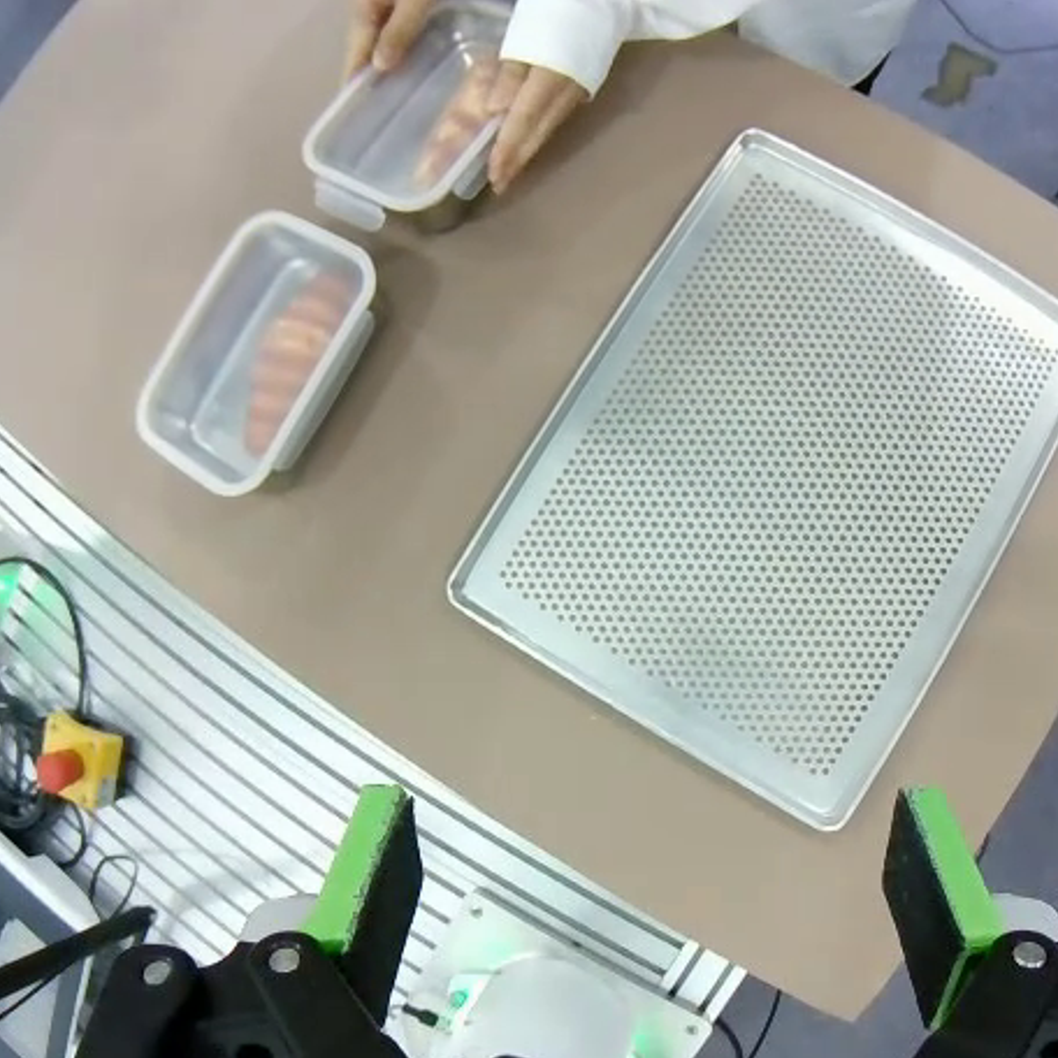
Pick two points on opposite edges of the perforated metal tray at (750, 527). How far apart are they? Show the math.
True span ≈ 30.9 cm
Edges: (591, 352), (978, 591)
Span in the image = √((978 − 591)² + (591 − 352)²) = 455 px
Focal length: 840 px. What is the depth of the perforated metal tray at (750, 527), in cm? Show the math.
Distance from the camera = focal length × true span / span in the image = 840 × 30.9 / 455 = 57.0 cm
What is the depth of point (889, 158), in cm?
56.5
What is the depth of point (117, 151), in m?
0.611
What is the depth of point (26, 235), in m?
0.613
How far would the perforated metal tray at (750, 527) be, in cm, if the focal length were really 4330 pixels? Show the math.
Distance from the camera = focal length × true span / span in the image = 4330 × 30.9 / 455 = 294.1 cm
